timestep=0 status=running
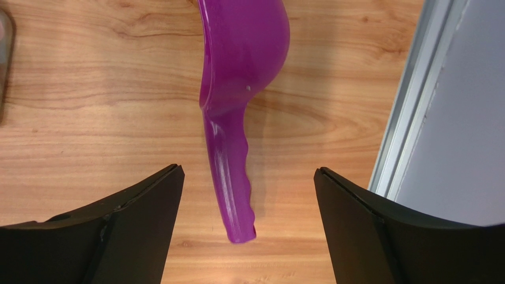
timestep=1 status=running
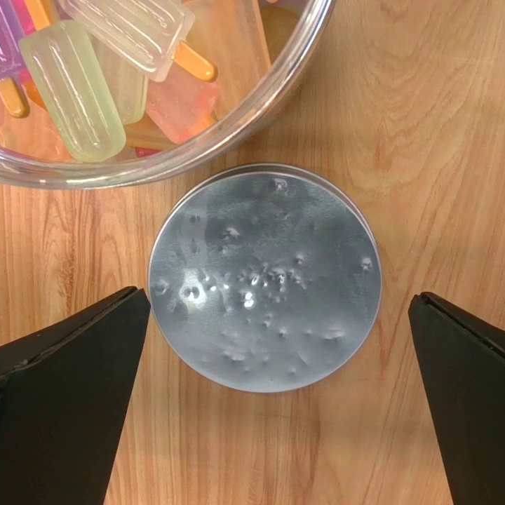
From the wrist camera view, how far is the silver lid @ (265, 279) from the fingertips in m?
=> Approximately 0.009 m.
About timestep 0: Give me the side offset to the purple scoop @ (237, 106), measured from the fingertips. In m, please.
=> Left by 0.007 m.
